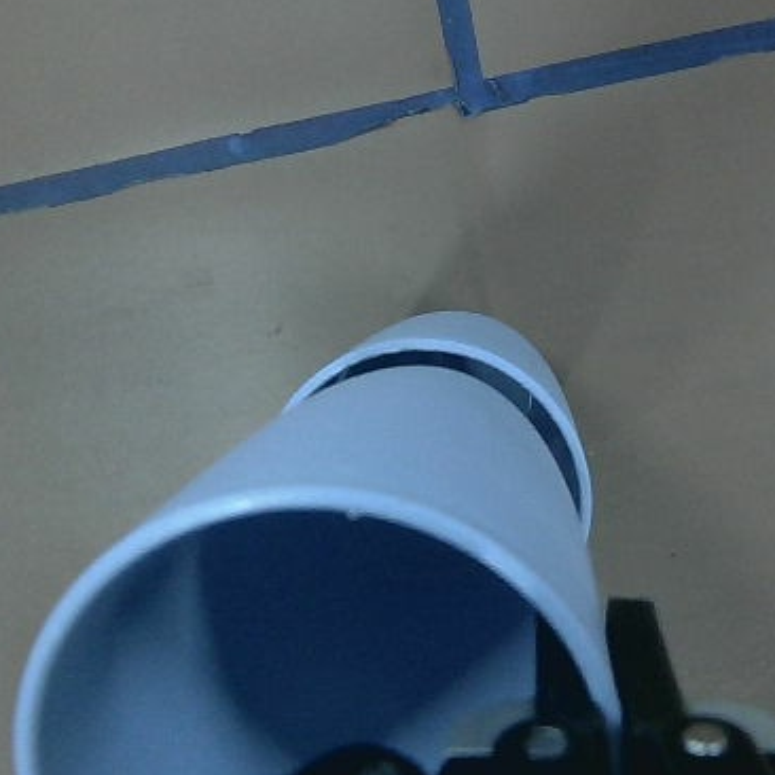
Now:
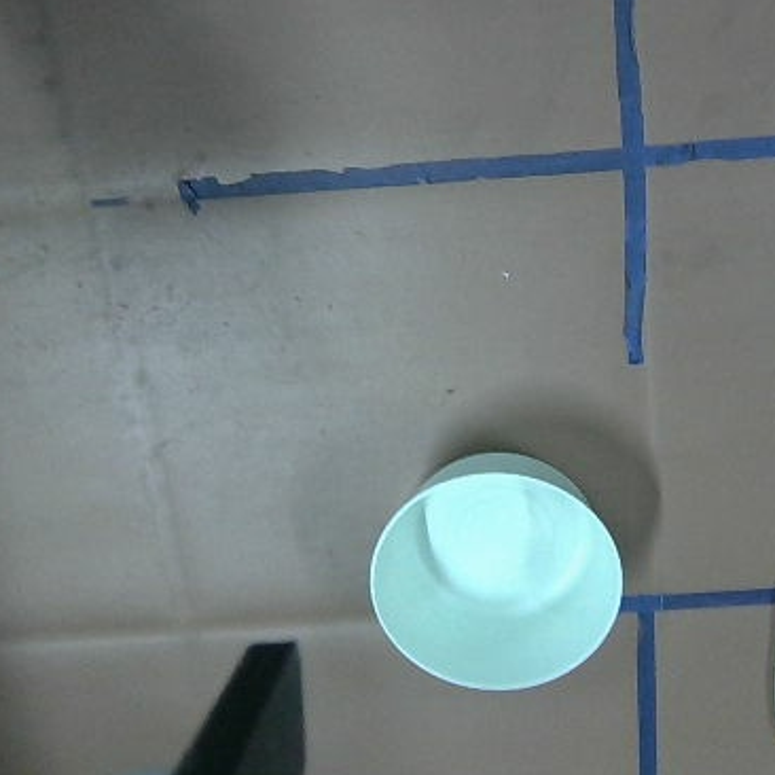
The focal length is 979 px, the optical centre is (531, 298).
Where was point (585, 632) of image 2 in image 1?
out of view
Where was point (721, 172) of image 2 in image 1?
out of view
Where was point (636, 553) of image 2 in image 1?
out of view
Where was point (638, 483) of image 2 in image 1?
out of view
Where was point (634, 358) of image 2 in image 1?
out of view
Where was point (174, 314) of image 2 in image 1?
out of view
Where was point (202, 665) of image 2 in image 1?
out of view
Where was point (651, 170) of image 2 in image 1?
out of view
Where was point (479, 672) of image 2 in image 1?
out of view
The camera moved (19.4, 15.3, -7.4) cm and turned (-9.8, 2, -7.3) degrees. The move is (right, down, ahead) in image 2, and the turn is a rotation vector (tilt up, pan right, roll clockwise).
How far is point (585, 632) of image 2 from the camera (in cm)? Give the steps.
Same point in image 1: out of view, so can't triangulate
Estimated depth ~ 47.8 cm
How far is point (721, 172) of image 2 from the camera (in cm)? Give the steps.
Same point in image 1: out of view, so can't triangulate
Estimated depth ~ 44.2 cm
